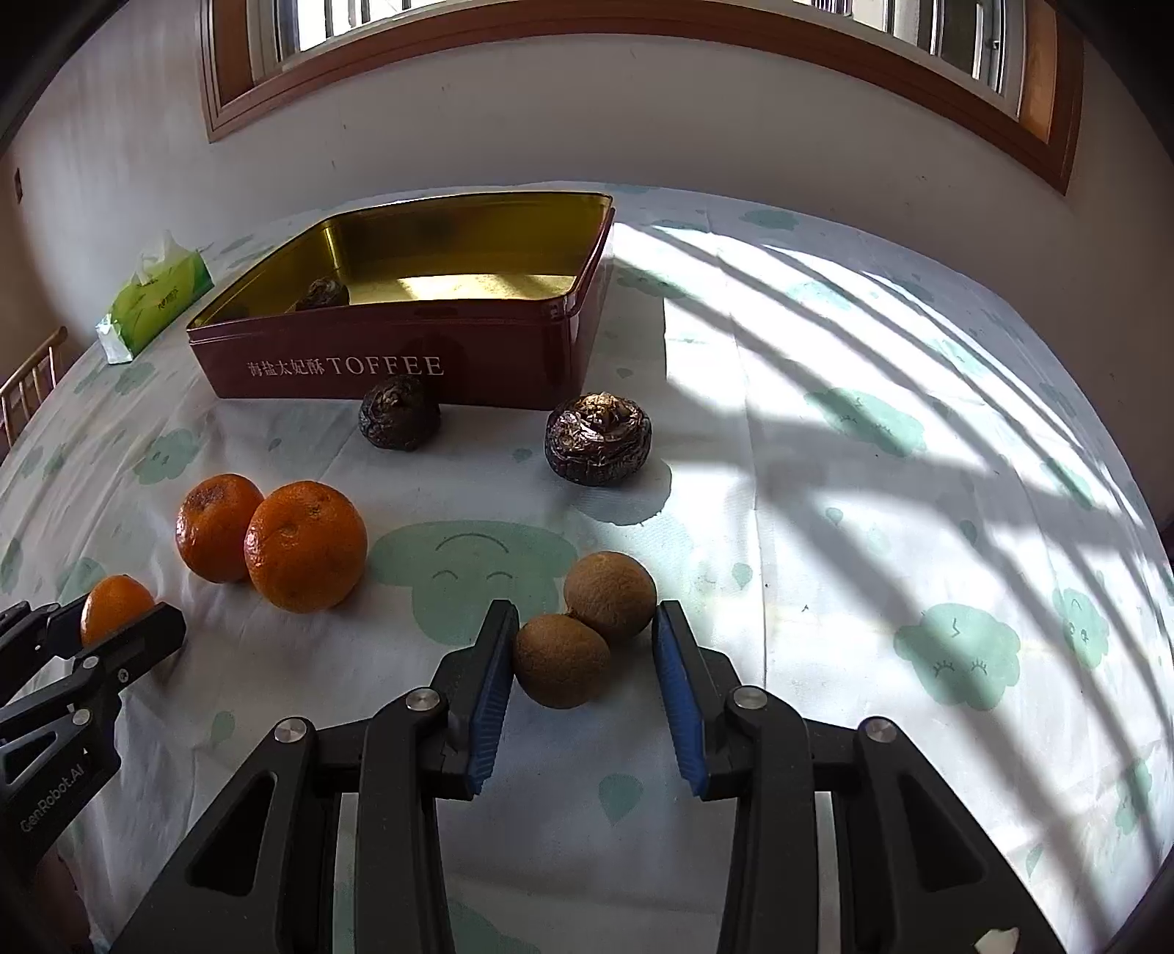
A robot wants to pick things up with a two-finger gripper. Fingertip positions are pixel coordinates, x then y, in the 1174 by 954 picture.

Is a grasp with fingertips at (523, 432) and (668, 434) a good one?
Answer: Yes

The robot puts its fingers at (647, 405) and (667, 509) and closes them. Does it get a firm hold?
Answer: No

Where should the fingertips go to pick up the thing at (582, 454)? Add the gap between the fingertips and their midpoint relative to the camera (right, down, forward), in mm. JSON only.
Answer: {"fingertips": [[526, 444], [666, 457]], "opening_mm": 51, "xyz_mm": [5, -17, 163]}

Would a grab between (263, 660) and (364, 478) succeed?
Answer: Yes

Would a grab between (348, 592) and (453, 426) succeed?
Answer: No

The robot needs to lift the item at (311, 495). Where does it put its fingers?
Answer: [[256, 633], [387, 503]]

